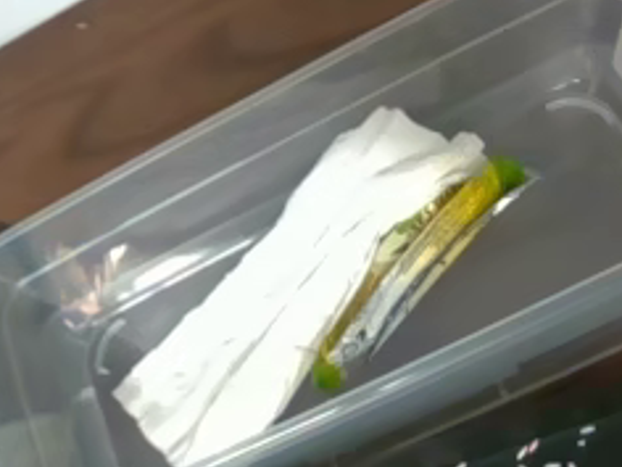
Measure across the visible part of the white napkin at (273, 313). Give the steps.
Actual size ≈ 19.6 cm
Endpoints: (157, 446), (435, 132)
Apparent size = √((435 − 157)² + (446 − 132)²) = 419 px
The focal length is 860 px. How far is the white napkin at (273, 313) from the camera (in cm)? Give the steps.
Distance from the camera = focal length × actual size ÷ apparent size = 860 × 19.6 ÷ 419 = 40.2 cm
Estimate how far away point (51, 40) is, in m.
0.519
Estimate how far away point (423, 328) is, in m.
0.397
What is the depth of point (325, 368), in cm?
38.9
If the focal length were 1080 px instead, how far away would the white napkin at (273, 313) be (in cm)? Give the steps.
Distance from the camera = focal length × actual size ÷ apparent size = 1080 × 19.6 ÷ 419 = 50.5 cm
